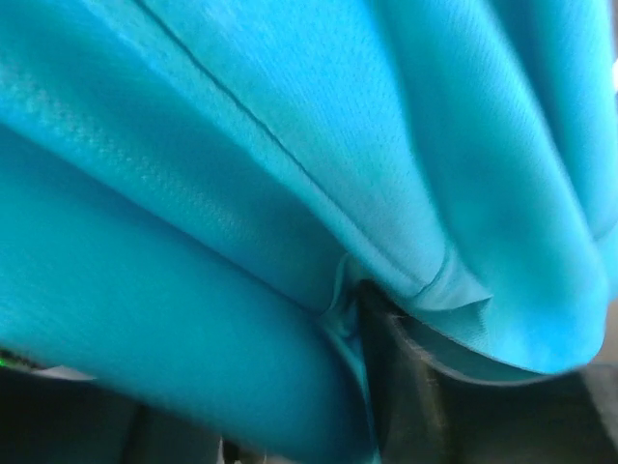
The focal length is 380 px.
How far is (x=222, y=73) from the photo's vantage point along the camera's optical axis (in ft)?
0.265

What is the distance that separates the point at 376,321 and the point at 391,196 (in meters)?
0.035

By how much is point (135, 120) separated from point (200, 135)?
0.53 inches

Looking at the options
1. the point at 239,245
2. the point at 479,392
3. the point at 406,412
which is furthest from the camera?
the point at 239,245

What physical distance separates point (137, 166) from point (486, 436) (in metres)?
0.081

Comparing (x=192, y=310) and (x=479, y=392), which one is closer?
(x=479, y=392)

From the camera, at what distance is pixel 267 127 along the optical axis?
8.9 centimetres

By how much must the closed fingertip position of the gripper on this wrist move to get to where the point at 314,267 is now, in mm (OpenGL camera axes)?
(5, 11, 38)

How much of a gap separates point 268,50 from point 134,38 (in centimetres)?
2.7

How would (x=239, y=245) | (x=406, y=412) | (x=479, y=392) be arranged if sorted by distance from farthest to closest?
1. (x=239, y=245)
2. (x=406, y=412)
3. (x=479, y=392)

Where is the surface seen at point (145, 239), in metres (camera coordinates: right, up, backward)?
(-0.036, -0.001, -0.083)

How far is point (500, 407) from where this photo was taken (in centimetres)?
4.6

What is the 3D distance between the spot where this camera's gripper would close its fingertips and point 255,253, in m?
0.051

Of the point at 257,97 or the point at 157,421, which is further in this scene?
the point at 257,97

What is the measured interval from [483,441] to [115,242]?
75mm

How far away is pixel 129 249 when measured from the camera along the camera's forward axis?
8.0 centimetres

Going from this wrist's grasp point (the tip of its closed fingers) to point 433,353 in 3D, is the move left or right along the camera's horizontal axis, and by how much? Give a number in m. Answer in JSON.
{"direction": "right", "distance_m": 0.029}

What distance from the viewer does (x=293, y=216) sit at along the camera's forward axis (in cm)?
10.2

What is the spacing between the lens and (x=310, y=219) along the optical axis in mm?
104

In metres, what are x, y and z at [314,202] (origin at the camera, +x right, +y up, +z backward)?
(0.001, 0.009, -0.101)

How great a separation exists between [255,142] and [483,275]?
83mm

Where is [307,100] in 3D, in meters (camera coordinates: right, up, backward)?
(0.000, 0.032, -0.089)

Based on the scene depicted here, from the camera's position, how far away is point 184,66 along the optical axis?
78 millimetres

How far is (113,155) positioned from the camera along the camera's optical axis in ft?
0.260

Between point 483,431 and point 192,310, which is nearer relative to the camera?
point 483,431

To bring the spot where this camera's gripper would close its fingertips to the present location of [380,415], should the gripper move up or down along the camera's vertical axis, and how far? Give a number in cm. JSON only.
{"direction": "down", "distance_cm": 2.7}

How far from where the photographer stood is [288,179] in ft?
0.316
